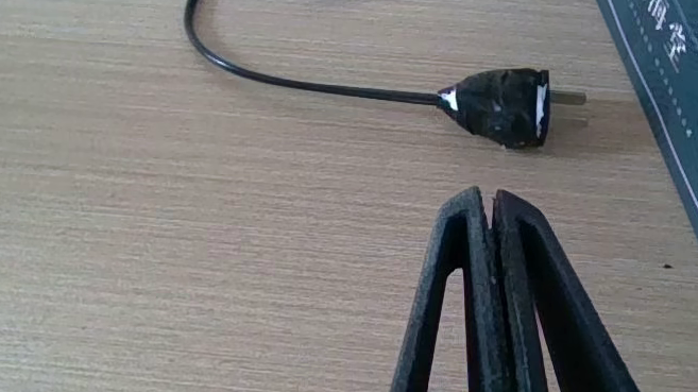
Is the distance from the camera to the point at column 511, row 36 smaller than the distance from the camera to the point at column 279, row 234? Yes or no?
No
Guess how far the point at column 14, row 142 is from the lens.
11 inches
Please tell me the depth of the point at column 346, row 121 as seen from the camera.
11 inches
what is distance of the point at column 85, row 89 to the camera
12 inches
Guess how far the point at column 234, row 163 is from the lens.
11 inches
Please tell me the depth of the point at column 230, row 197 as seen from the camera.
10 inches
